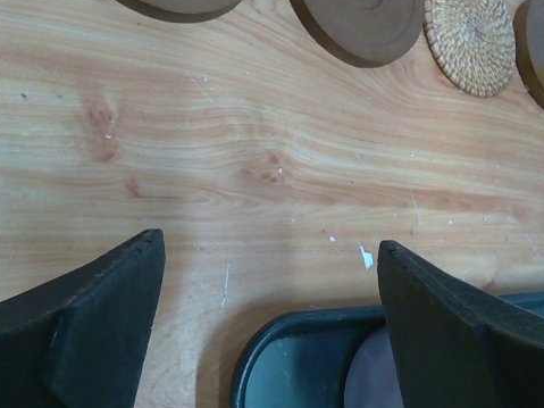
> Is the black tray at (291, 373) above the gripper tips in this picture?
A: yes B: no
B: no
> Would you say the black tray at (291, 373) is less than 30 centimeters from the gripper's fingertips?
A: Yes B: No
A: Yes
